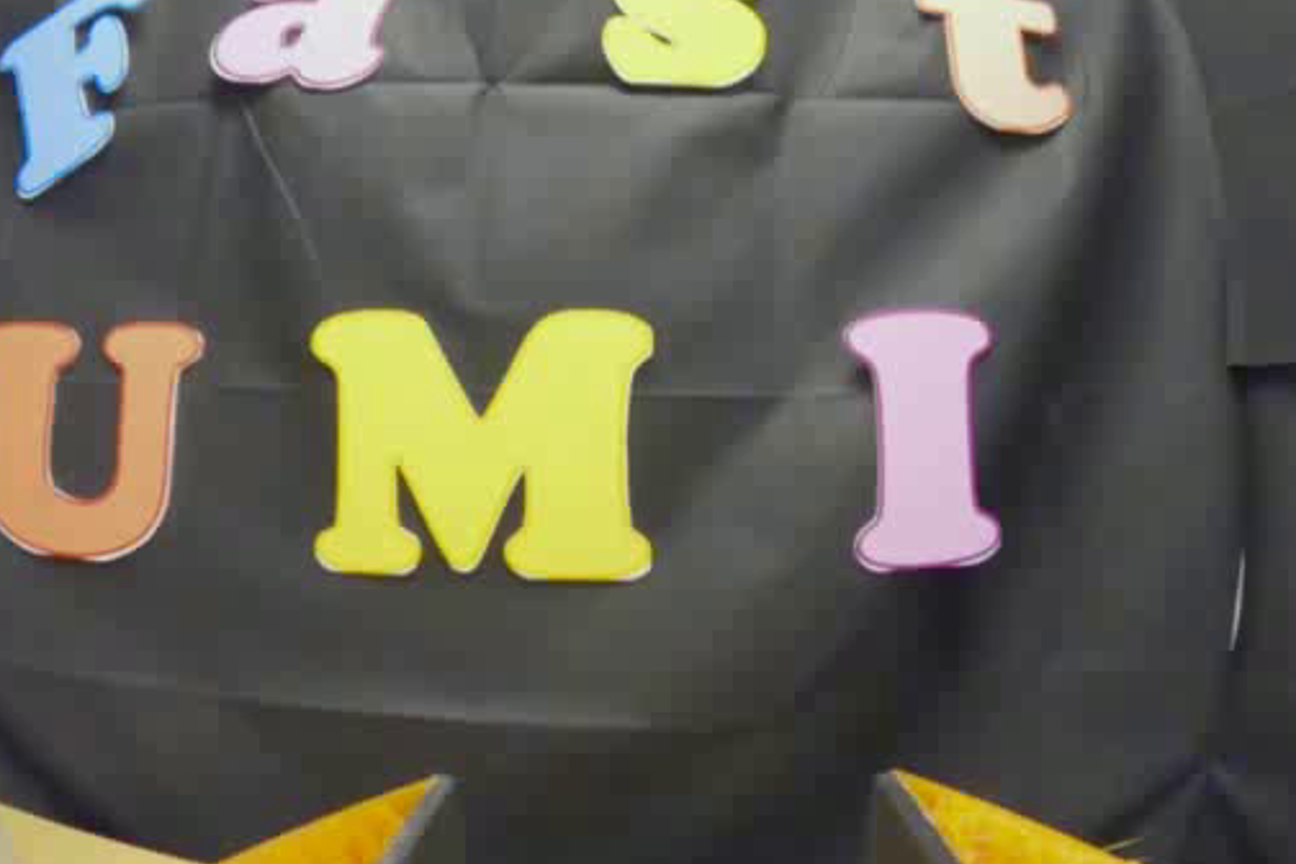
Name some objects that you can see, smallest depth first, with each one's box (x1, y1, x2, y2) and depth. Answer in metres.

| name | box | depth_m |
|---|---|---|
| yellow letter | [311, 309, 653, 581] | 0.777 |
| pink letter | [843, 311, 1000, 571] | 0.830 |

